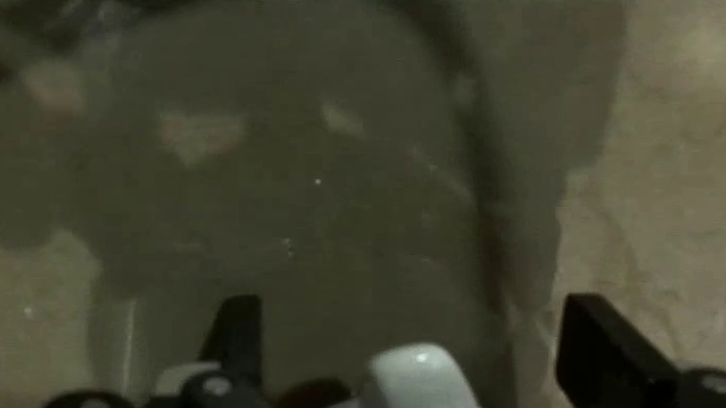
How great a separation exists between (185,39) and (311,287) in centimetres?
5.9

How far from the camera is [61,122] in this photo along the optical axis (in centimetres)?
14.3

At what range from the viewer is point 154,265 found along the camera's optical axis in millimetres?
156

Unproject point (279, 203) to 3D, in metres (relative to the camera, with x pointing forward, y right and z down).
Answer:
(0.159, -0.018, 0.000)

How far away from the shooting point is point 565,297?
0.18 m

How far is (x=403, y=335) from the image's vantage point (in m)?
0.18

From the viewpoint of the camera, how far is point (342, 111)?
15.7 centimetres

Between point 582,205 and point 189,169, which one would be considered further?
point 582,205

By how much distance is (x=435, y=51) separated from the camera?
15.7cm

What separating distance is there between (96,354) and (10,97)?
0.187 ft

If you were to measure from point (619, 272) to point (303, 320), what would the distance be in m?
0.07

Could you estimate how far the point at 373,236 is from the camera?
167 millimetres

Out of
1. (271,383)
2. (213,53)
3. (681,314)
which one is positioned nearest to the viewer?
(213,53)

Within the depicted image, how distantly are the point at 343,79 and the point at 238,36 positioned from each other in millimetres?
22

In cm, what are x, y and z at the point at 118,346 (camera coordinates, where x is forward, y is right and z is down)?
(16.0, -5.3, 3.1)

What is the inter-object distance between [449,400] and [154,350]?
0.07 metres

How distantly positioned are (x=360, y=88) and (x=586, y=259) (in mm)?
67

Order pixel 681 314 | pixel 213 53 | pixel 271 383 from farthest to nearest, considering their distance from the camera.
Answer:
1. pixel 681 314
2. pixel 271 383
3. pixel 213 53

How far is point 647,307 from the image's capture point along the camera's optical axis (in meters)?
0.19

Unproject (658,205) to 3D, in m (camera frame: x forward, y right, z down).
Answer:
(0.181, 0.066, 0.001)

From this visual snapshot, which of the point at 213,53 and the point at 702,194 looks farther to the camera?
the point at 702,194

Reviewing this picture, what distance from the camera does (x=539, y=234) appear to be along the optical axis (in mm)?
176
